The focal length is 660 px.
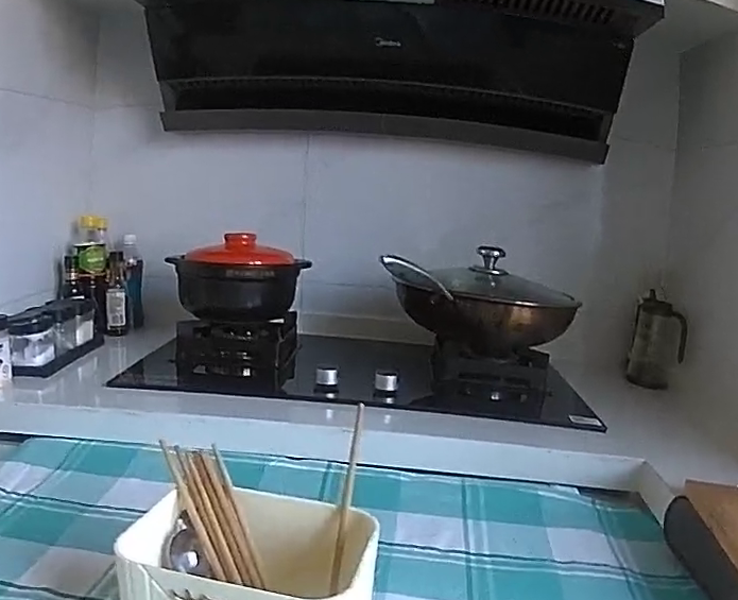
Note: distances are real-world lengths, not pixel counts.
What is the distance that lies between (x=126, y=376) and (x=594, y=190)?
1.01 m

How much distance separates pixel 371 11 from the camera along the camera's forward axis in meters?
1.14

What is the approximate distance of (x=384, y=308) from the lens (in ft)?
4.64

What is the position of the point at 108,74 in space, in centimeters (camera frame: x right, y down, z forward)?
(-56.4, -55.1, 136.2)

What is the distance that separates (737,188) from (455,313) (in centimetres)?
59.1

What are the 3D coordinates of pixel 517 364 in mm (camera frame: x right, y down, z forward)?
(244, 99, 1058)

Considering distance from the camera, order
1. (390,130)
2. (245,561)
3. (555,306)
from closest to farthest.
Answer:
1. (245,561)
2. (555,306)
3. (390,130)

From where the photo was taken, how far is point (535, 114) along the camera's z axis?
123.8 cm

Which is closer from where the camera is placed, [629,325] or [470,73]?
[470,73]

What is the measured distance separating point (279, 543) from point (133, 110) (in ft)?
3.91

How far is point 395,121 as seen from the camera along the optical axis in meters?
1.27

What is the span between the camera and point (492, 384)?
3.420 ft

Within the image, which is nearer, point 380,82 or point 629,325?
point 380,82

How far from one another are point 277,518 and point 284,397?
47.4cm

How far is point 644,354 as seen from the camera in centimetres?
128.2

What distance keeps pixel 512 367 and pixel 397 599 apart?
0.56 metres

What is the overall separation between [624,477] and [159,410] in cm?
64.8

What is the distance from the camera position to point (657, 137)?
4.388 ft

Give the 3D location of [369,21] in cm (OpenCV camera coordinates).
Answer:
(1.0, -52.7, 114.7)

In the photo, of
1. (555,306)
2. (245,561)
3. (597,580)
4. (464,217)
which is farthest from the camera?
(464,217)

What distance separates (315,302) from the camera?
55.84 inches

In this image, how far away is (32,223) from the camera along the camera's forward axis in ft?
3.75
